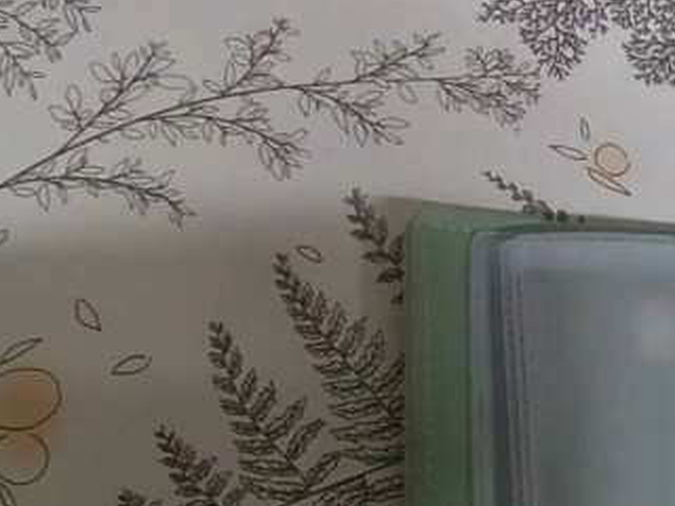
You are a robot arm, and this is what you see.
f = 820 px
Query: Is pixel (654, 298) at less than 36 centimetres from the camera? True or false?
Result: true
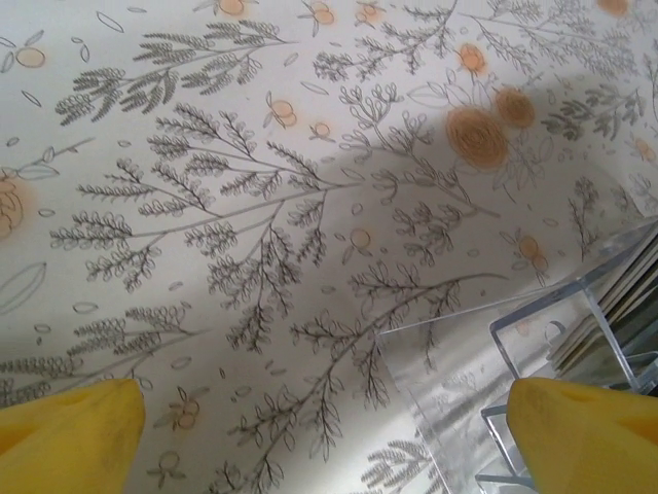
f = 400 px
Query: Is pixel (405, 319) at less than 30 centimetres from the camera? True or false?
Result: true
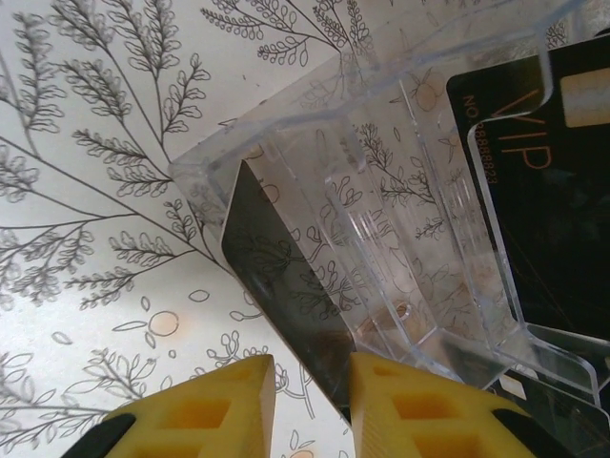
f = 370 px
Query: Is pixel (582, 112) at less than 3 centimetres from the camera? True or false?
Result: false
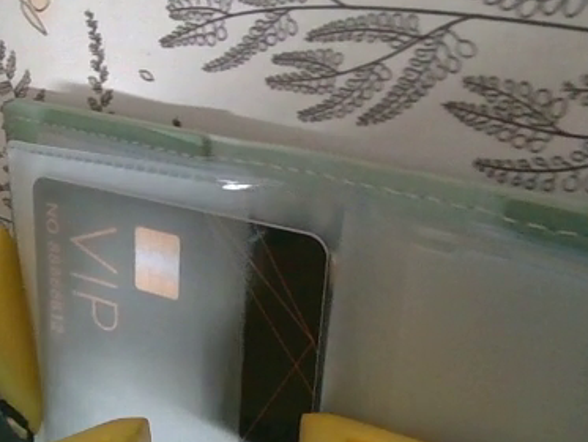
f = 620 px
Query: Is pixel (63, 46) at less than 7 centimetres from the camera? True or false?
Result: false
